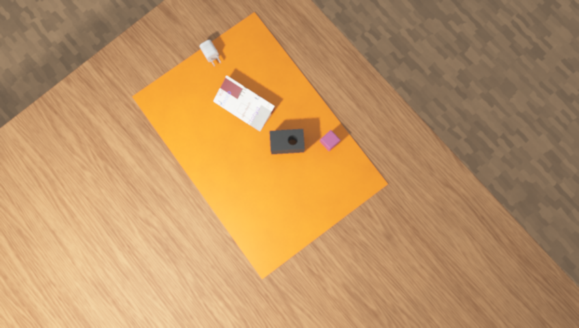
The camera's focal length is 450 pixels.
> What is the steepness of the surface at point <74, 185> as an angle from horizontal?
0 deg
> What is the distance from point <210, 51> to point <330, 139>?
10.8 inches
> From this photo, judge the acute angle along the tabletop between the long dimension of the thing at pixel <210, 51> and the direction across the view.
59 deg
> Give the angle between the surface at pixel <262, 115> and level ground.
27 deg
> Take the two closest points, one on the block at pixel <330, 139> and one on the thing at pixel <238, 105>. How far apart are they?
4.1 inches
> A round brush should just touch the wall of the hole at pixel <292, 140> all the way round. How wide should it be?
0.7 inches
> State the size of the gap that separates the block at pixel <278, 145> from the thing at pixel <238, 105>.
0.8 inches
